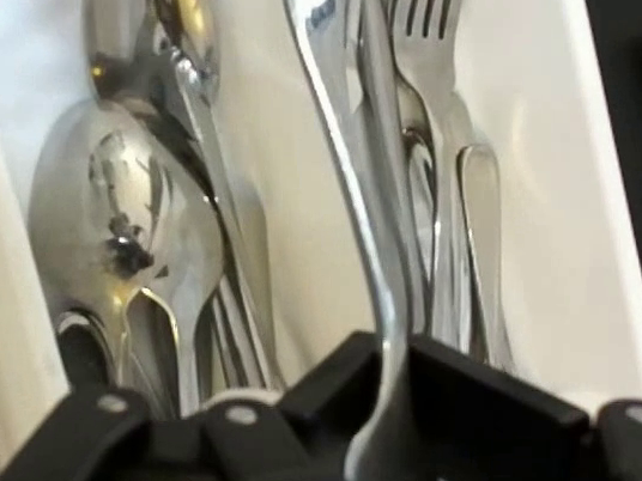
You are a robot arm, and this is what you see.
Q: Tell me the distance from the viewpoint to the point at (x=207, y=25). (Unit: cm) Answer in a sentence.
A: Along the camera's viewing axis, the point at (x=207, y=25) is 25.1 cm out.
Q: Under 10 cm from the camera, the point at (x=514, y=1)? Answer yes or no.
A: No
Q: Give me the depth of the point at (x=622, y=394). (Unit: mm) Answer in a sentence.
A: Relative to the camera, the point at (x=622, y=394) sits at a depth of 307 mm.
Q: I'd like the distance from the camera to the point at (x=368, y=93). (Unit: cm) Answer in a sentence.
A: Relative to the camera, the point at (x=368, y=93) sits at a depth of 28.4 cm.
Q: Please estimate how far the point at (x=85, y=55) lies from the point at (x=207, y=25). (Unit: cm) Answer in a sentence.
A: The real-world distance between the point at (x=85, y=55) and the point at (x=207, y=25) is approximately 3.5 cm.
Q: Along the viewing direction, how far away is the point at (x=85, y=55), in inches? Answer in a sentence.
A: The camera is separated from the point at (x=85, y=55) by 9.6 in.
